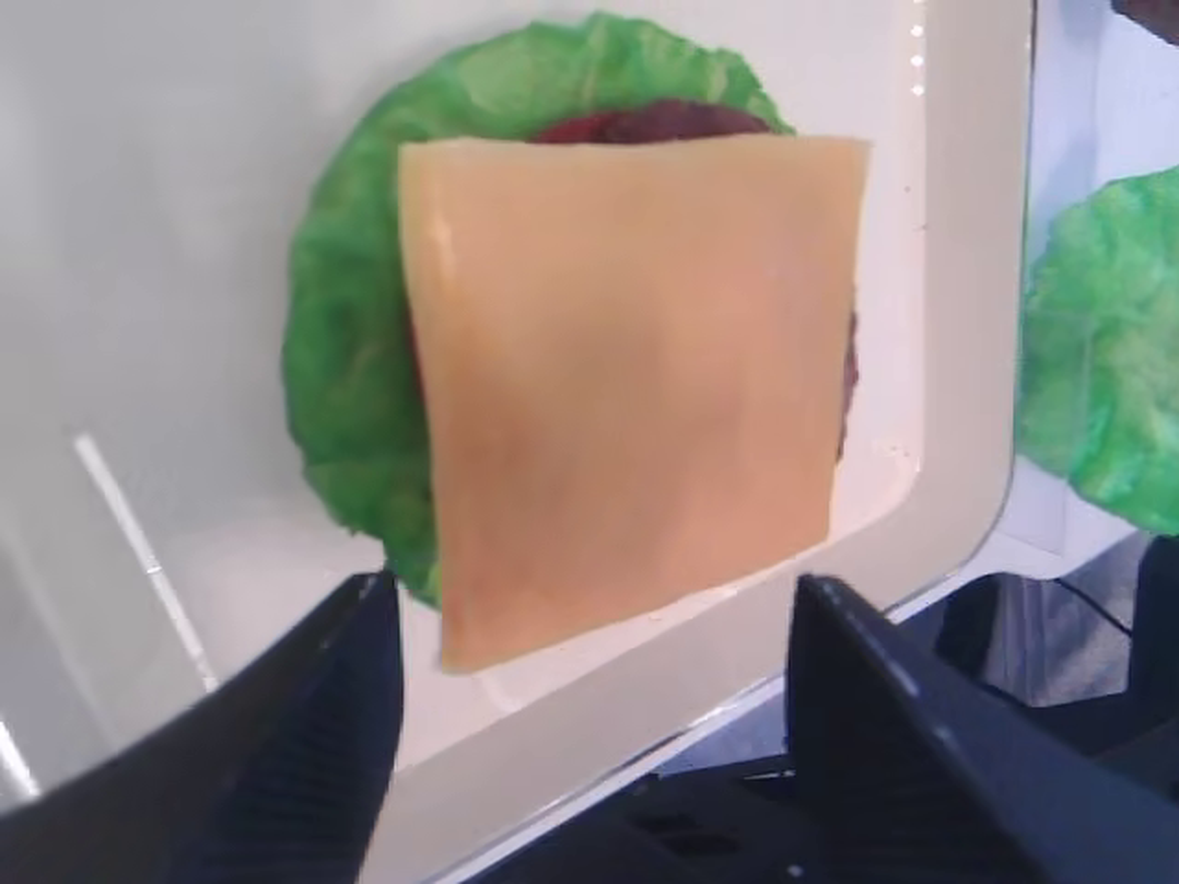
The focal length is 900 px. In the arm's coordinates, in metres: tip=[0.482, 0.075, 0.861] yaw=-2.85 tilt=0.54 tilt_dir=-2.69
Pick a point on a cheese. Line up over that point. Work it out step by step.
Cheese: at (629, 369)
Going straight down, the gripper lands at: (495, 524)
Gap right in the picture ≈ 0.025 m
Gap up in the picture ≈ 0.023 m
Picture right, in the arm's axes = (cos(yaw), sin(yaw)) = (cos(-2.85), sin(-2.85)) = (-0.958, -0.287)
Picture up, in the arm's axes = (-sin(yaw), cos(yaw)) = (0.287, -0.958)
Move = gap right × picture right + gap up × picture up = 0.025 × (-0.958, -0.287) + 0.023 × (0.287, -0.958) = (-0.017, -0.029) m
Target = tip + move = (0.482, 0.075) + (-0.017, -0.029) = (0.465, 0.046) m
Length of the move = √((-0.017)² + (-0.029)²) = 0.034 m
Lined up already (within 0.02 m)? 0.034 ≥ 0.02, so no
